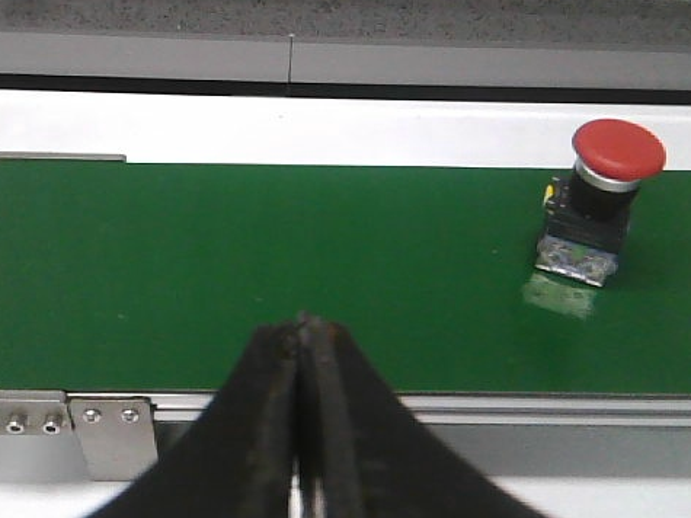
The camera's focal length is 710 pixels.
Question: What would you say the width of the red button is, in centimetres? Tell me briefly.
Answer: Close to 3.8 centimetres.

